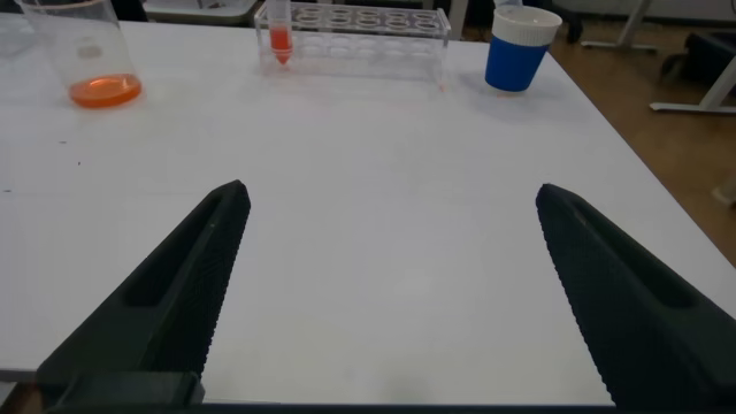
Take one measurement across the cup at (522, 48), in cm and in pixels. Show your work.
Physical size ≈ 6.5 cm
Edge pixels: (489, 44), (544, 52)
Size in the image = √((544 − 489)² + (52 − 44)²) = 56 px
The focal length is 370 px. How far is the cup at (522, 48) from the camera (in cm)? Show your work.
Distance from the camera = focal length × physical size ÷ size in the image = 370 × 6.5 ÷ 56 = 42.9 cm
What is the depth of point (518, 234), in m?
0.311
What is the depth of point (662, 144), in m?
1.785
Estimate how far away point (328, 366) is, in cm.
22.5
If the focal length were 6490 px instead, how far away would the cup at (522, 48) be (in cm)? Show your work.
Distance from the camera = focal length × physical size ÷ size in the image = 6490 × 6.5 ÷ 56 = 753.3 cm
